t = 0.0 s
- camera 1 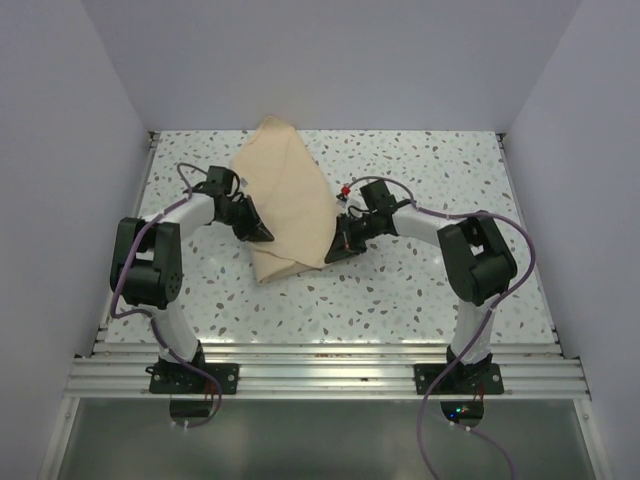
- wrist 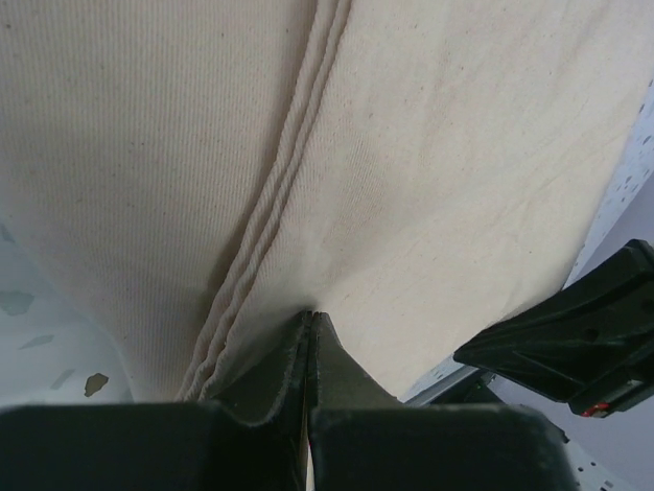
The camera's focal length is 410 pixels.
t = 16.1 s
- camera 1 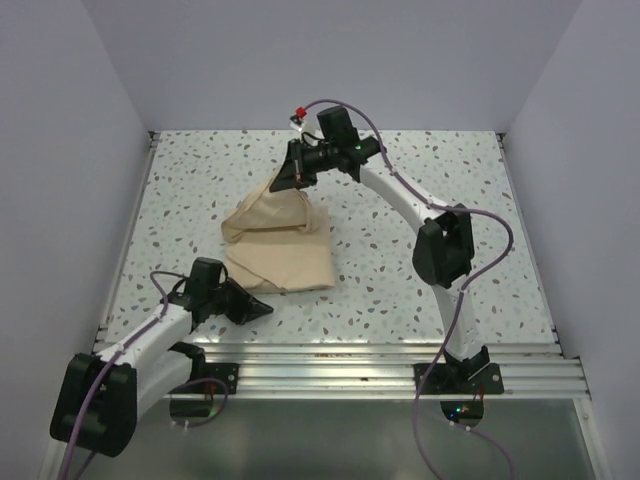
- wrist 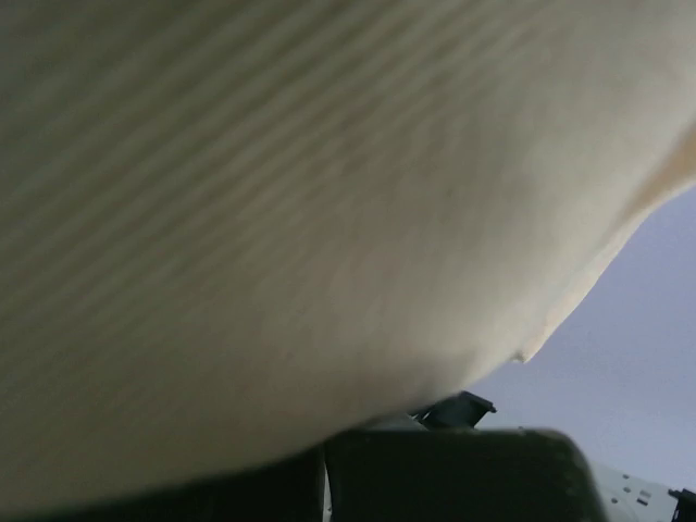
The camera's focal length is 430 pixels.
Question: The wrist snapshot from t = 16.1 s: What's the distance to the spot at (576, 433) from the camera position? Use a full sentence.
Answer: The distance between the lens and the spot at (576, 433) is 758 mm.

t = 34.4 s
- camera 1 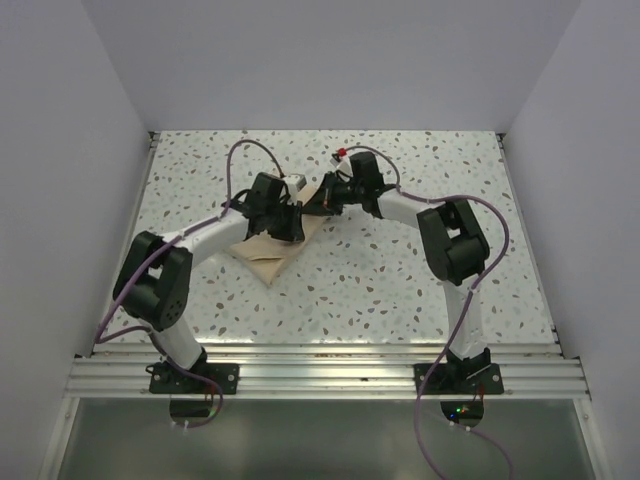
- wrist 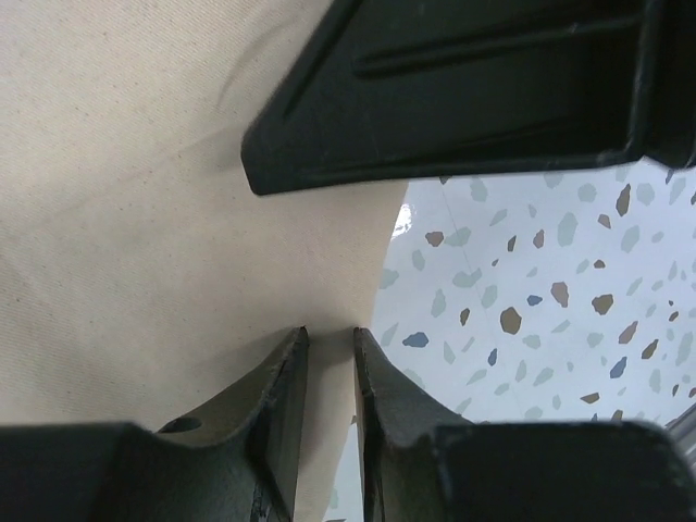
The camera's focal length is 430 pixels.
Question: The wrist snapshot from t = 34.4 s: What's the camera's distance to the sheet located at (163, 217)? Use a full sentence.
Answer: As far as I can tell, the sheet located at (163, 217) is 120 mm from the camera.

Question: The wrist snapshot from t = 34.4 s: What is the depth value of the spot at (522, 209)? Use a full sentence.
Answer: The depth of the spot at (522, 209) is 244 mm.

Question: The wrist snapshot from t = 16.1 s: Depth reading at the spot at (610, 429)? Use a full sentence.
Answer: From where the picture was taken, the spot at (610, 429) is about 737 mm away.

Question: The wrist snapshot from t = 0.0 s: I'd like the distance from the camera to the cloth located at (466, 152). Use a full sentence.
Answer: Relative to the camera, the cloth located at (466, 152) sits at a depth of 140 mm.

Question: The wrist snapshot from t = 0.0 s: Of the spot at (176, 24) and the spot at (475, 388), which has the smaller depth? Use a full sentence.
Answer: Between the spot at (176, 24) and the spot at (475, 388), the one more in the foreground is the spot at (176, 24).

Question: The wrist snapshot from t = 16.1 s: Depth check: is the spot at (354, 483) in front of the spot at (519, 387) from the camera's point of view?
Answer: yes

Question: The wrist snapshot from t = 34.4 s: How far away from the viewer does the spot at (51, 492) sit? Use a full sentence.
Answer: The spot at (51, 492) is at a depth of 30 mm.

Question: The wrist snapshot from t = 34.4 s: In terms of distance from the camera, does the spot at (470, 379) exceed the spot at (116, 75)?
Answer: yes

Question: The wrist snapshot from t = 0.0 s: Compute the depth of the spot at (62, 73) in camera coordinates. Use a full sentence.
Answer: Seen from the camera, the spot at (62, 73) lies at a depth of 71 mm.

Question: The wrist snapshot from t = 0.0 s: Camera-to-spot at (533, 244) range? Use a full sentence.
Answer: The spot at (533, 244) lies at roughly 217 mm from the camera.

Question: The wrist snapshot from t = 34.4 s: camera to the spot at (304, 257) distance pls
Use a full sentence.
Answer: The estimated depth of the spot at (304, 257) from the camera is 141 mm.

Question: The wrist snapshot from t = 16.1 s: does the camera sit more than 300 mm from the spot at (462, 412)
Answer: yes

